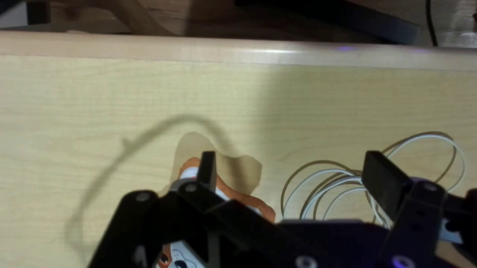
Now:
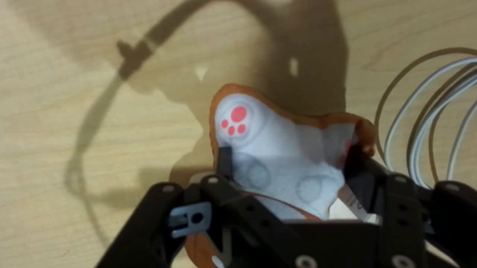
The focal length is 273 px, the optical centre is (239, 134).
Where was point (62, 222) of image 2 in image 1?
[59, 217]
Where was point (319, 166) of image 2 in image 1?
hidden
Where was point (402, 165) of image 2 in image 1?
hidden
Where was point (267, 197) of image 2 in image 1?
hidden
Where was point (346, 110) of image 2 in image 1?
[265, 183]
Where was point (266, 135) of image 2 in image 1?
hidden
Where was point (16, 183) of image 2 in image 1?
[38, 182]
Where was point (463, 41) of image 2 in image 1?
[335, 158]
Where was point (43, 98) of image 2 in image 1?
[79, 132]
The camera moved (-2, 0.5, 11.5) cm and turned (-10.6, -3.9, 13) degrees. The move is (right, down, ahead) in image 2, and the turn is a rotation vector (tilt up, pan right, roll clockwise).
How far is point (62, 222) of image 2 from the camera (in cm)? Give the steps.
Match in image 1: (59, 217)
Lens distortion: small
Corrected for the turn = (59, 217) rotated by (10.6, 3.9, -13) degrees = (108, 195)
Disparity in x = 108 − 62 = 46 px
Pixels from centre = 108 − 239 = -131 px
Depth = (focal length × move right − pixels from centre × move ahead) / disparity = (273 × (-2) − (-131) × 11.5) / 46 = (-546 − (-1506.5)) / 46 = 960.5 / 46 = 20.9 cm
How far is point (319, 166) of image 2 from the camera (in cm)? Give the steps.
Match in image 1: hidden, so can't triangulate
Depth ≈ 15.6 cm
